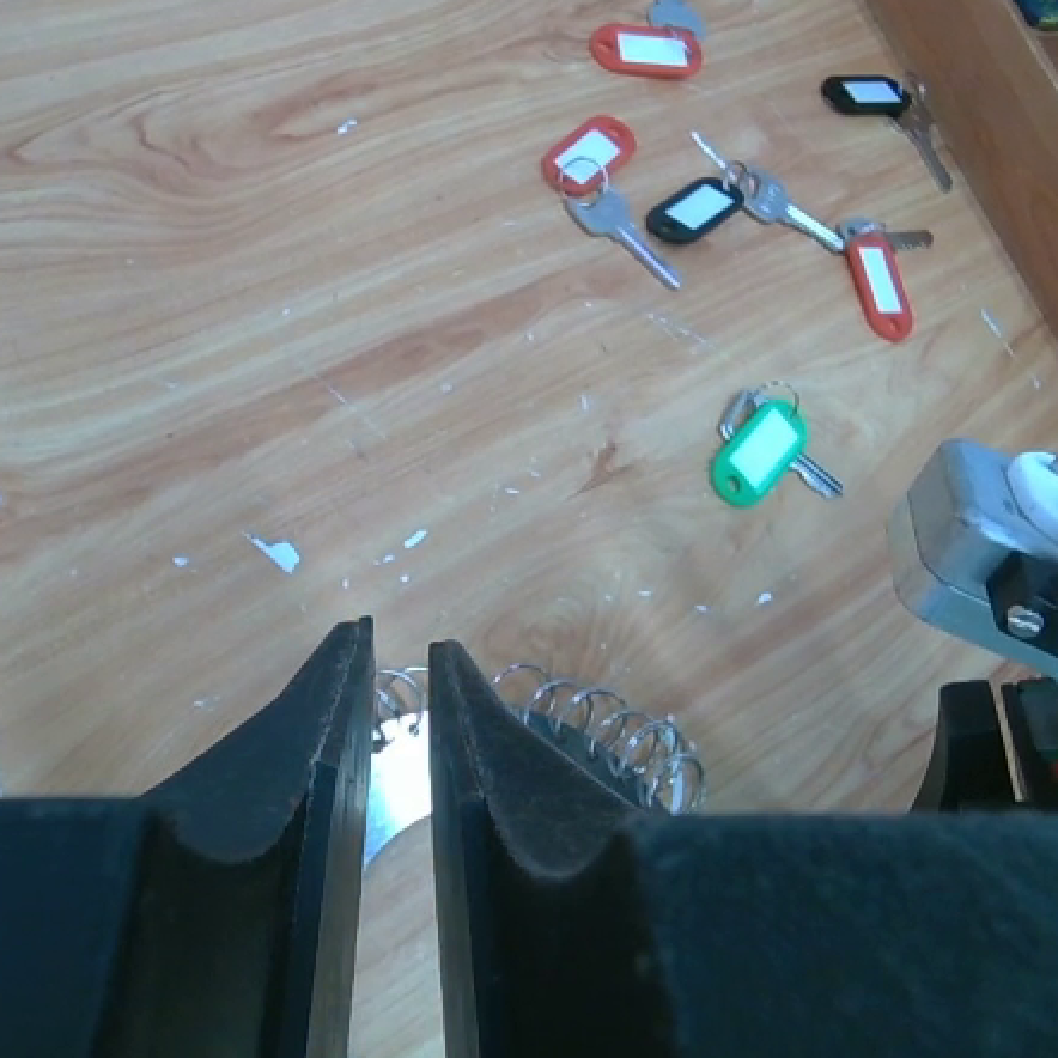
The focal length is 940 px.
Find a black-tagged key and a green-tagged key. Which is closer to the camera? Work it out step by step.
Black-tagged key: at (850, 92), depth: about 41.2 cm
Green-tagged key: at (764, 446), depth: about 33.0 cm
Compare the depths: 33.0 < 41.2
Answer: green-tagged key
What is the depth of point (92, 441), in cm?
26.5
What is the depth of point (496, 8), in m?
0.369
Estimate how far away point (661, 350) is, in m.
0.339
